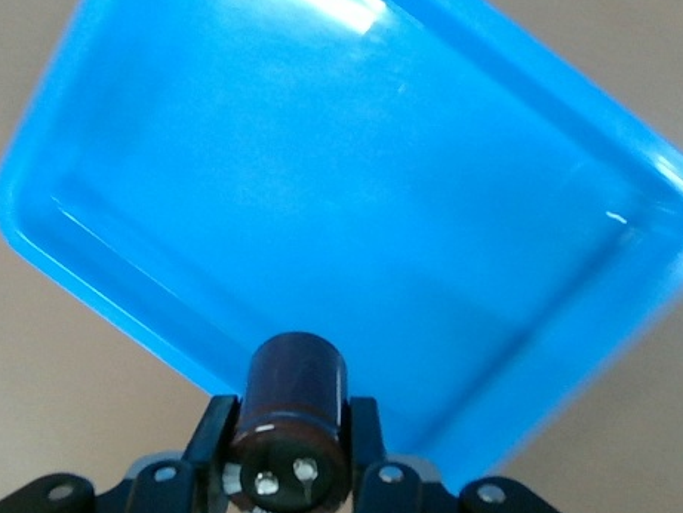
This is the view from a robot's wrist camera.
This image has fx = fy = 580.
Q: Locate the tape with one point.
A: The camera can't see the tape from here.
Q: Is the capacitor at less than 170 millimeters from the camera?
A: yes
